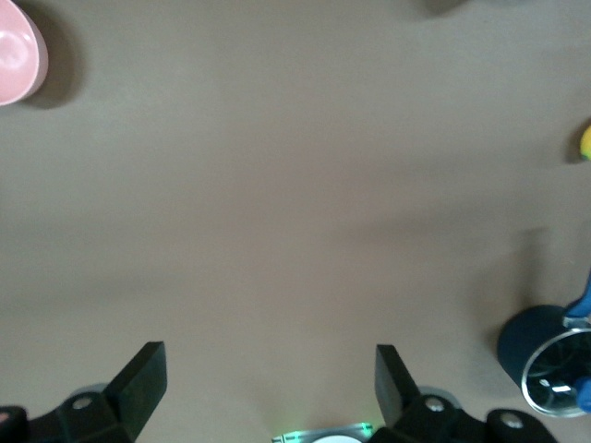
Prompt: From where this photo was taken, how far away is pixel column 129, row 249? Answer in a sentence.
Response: Its depth is about 0.565 m.

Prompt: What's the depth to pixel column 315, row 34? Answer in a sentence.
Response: It's about 0.489 m away.

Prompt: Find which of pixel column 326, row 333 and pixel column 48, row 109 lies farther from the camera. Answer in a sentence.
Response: The farther one is pixel column 326, row 333.

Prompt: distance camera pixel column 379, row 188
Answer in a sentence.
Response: It's 0.553 m away.

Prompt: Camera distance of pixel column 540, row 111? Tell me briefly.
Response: Estimated at 0.533 m.

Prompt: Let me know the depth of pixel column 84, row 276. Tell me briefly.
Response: Approximately 0.575 m.

